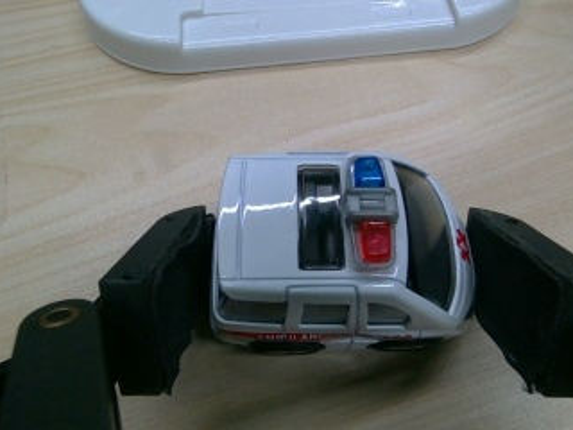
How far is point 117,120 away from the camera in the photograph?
0.133m

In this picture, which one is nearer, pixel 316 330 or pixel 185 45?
pixel 316 330

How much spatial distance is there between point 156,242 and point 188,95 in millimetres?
77

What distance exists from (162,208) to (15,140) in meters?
0.058

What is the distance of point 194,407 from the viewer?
3.76 inches

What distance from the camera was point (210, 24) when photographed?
0.134m

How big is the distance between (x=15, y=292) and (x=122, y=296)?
0.222 ft

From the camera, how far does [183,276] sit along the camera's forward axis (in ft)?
0.249

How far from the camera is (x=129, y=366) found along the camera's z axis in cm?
6.7

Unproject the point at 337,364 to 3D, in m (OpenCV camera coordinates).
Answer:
(0.013, 0.038, 0.098)

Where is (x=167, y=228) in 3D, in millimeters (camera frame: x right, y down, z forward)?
(-24, 3, 81)

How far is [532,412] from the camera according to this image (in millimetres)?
91

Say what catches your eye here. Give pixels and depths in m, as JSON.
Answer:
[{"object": "small white toy ambulance", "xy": [341, 260], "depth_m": 0.073}]

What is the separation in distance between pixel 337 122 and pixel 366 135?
1.0 cm

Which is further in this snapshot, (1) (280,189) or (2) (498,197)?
(2) (498,197)

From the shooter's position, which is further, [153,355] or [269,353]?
[269,353]

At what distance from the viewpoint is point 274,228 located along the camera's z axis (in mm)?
77

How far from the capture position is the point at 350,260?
0.073m
